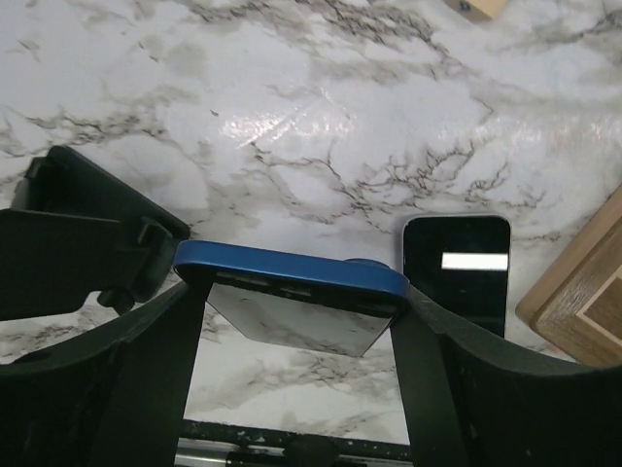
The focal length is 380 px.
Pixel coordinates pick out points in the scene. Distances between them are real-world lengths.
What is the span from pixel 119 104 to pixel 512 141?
0.880ft

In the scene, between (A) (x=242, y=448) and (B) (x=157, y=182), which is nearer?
(B) (x=157, y=182)

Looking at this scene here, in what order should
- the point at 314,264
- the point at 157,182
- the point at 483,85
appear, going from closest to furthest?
the point at 314,264, the point at 483,85, the point at 157,182

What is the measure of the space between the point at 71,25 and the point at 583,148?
351mm

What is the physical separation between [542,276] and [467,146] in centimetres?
10.3

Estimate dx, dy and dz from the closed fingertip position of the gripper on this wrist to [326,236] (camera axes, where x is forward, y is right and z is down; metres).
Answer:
(0.120, 0.015, -0.020)

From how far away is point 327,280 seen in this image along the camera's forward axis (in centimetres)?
11.1

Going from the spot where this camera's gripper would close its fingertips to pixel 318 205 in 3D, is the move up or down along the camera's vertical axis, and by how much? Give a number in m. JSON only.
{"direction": "up", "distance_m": 0.041}

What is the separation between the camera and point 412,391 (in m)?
0.11

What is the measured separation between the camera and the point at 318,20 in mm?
243

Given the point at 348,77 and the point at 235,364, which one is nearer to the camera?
the point at 348,77

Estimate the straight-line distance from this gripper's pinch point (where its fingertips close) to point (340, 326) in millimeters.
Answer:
24

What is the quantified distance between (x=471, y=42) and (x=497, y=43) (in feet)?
0.05

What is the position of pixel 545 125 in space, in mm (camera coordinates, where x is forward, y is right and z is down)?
(243, 150, -73)

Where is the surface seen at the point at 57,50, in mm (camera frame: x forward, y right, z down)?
(260, -177, -130)

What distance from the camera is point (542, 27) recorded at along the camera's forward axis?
0.764 ft

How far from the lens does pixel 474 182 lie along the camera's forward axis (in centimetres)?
25.3

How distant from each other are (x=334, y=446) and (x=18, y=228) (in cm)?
26.2

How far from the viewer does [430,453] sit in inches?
3.83

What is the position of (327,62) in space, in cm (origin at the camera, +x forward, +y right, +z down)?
(24.7, 0.9, -11.4)

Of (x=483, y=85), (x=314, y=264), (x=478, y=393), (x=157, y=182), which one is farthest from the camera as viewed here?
(x=157, y=182)

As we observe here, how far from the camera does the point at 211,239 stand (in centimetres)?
27.6

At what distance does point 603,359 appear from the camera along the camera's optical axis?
0.24m

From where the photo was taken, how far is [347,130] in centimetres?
25.4

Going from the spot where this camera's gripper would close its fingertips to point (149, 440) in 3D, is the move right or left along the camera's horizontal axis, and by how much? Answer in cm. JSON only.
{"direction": "left", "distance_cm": 3.6}
